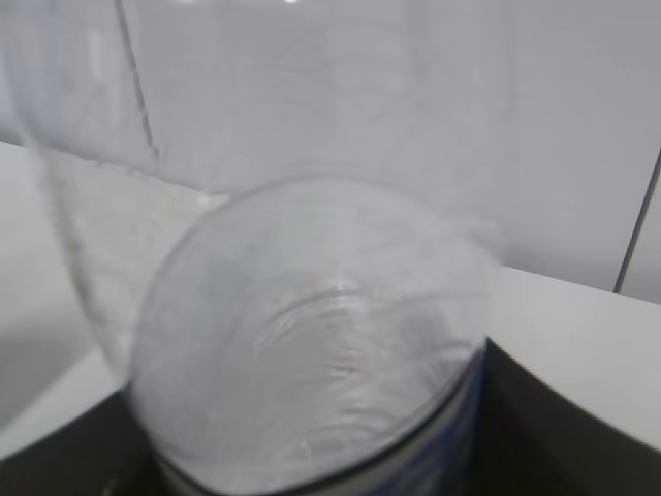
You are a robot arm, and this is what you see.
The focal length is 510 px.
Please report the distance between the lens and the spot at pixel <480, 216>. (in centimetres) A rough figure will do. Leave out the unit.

35

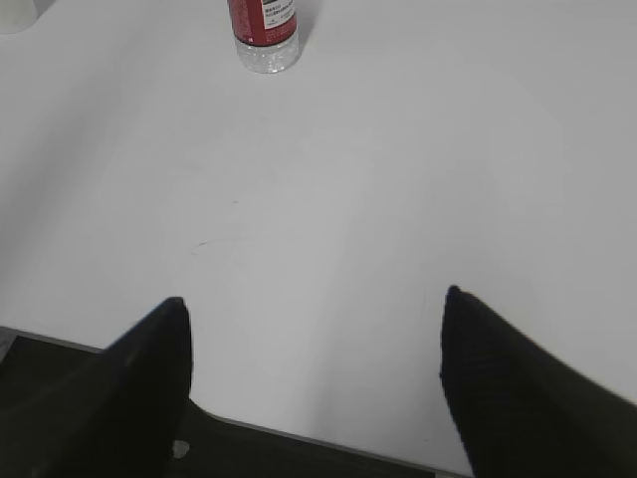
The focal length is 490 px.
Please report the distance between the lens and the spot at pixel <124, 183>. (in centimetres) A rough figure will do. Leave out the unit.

41

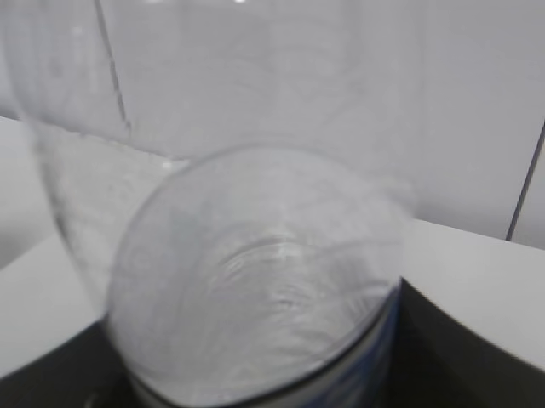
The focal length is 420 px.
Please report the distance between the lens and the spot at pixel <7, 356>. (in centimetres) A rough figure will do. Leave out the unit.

27

